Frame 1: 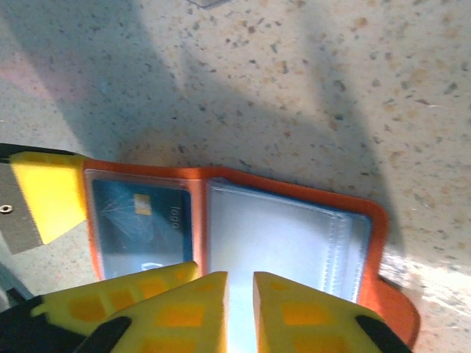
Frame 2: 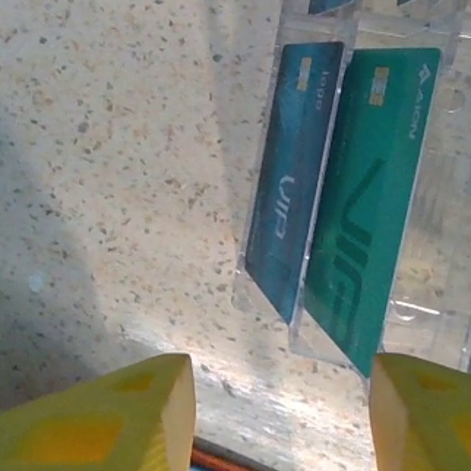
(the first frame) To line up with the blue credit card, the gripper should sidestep left.
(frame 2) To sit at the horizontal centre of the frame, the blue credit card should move left.
